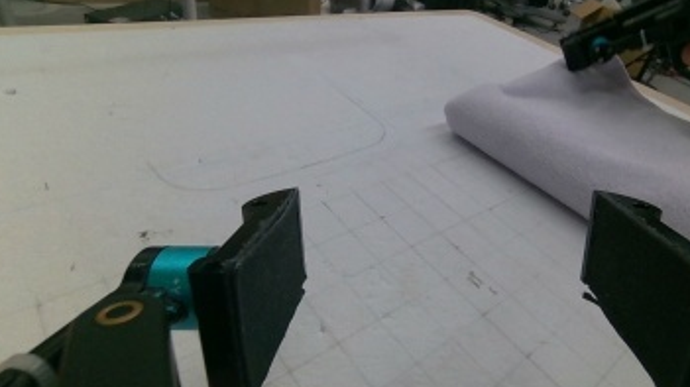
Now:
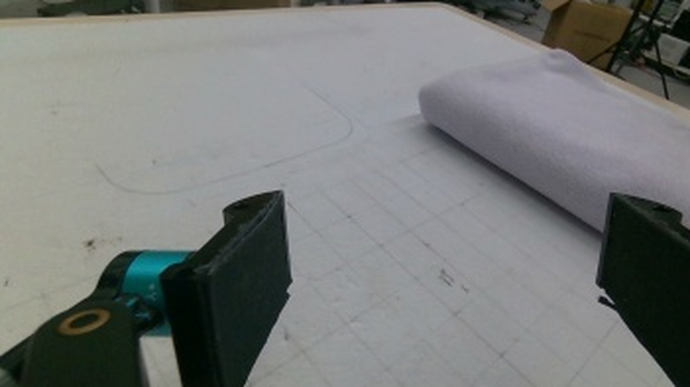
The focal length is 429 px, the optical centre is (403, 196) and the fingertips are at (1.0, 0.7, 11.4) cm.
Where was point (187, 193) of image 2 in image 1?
[230, 191]
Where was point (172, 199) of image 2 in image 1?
[216, 196]
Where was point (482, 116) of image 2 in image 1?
[510, 125]
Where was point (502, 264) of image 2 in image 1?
[529, 268]
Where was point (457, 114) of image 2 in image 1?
[481, 125]
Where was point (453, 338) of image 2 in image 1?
[481, 338]
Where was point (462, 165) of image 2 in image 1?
[490, 173]
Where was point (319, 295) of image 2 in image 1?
[353, 291]
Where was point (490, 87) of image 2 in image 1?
[515, 97]
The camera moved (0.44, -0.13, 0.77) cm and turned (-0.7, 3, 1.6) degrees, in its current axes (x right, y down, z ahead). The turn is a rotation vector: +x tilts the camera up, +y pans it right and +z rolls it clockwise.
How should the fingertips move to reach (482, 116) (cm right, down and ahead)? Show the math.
In image 1: (510, 125)
Lens distortion: small
With the camera's turn undone = (510, 125) rotated by (0.7, -3, -1.6) degrees = (485, 118)
Parallax in x = 485 - 482 = 3 px, too small to triangulate
Estimated depth ≈ 26.4 cm
Right of the camera = (x - centre x) × depth / focal length = (482 - 403) × 26.4 / 429 = 4.9 cm
Down from the camera = (y - centre y) × depth / focal length = (116 - 196) × 26.4 / 429 = -4.9 cm
From the fingertips = (right, down, depth) - fingertips = (4.9, -4.9, 26.4) - (1.0, 0.7, 11.4) = (3.9, -5.6, 15.0) cm
Between the fingers? no
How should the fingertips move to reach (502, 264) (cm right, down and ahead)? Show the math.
In image 1: (529, 268)
Lens distortion: small
With the camera's turn undone = (529, 268) rotated by (0.7, -3, -1.6) degrees = (507, 258)
Parallax in y = 258 - 264 = -6 px, too small to triangulate
Estimated depth ≈ 20.7 cm
Right of the camera = (x - centre x) × depth / focal length = (502 - 403) × 20.7 / 429 = 4.8 cm
Down from the camera = (y - centre y) × depth / focal length = (264 - 196) × 20.7 / 429 = 3.3 cm
From the fingertips = (right, down, depth) - fingertips = (4.8, 3.3, 20.7) - (1.0, 0.7, 11.4) = (3.8, 2.6, 9.3) cm
Between the fingers? no
